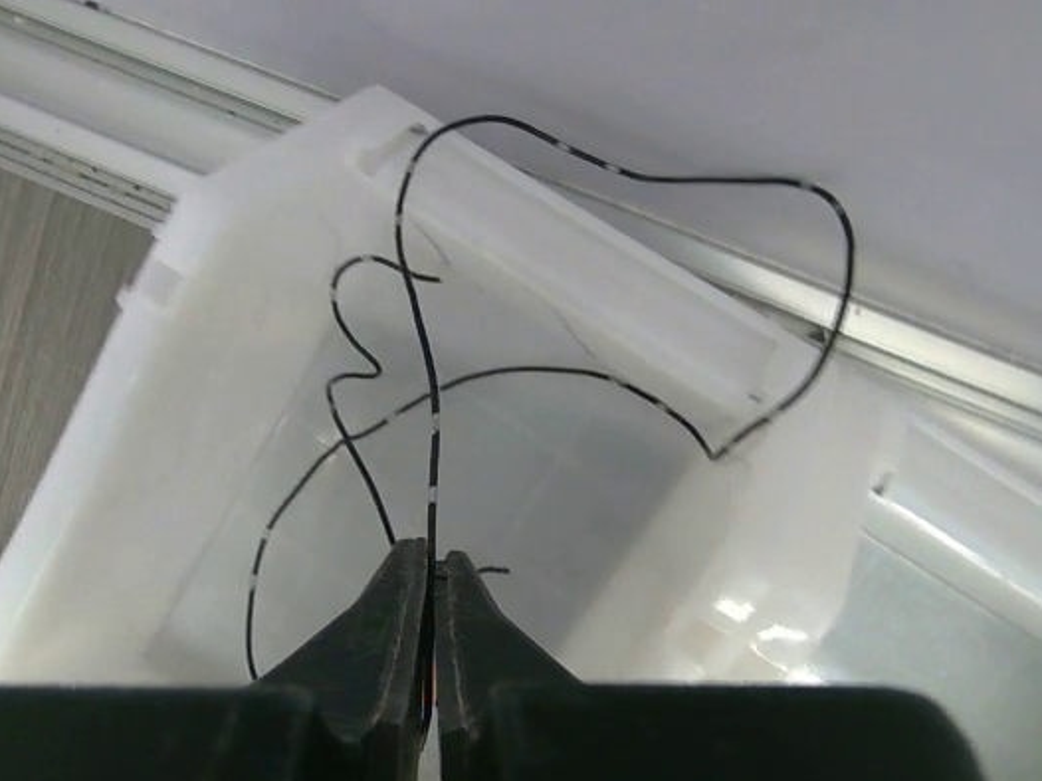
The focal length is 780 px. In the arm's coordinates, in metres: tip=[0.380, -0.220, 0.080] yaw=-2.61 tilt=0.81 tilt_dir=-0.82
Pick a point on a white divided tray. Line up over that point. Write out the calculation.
White divided tray: at (226, 443)
Where the gripper would land: (482, 520)
Offset right in the picture ≈ -0.060 m
Offset up in the picture ≈ 0.021 m
Picture right, in the arm's axes = (cos(yaw), sin(yaw)) = (cos(-2.61), sin(-2.61)) = (-0.862, -0.507)
Picture up, in the arm's axes = (-sin(yaw), cos(yaw)) = (0.507, -0.862)
Move = offset right · picture right + offset up · picture up = -0.060 · (-0.862, -0.507) + 0.021 · (0.507, -0.862) = (0.062, 0.012) m
New position = tip + move = (0.380, -0.220) + (0.062, 0.012) = (0.442, -0.208) m
Distance to move = √(0.062² + 0.012²) = 0.063 m
Lined up to begin with (within 0.02 m)? 0.063 ≥ 0.02, so no
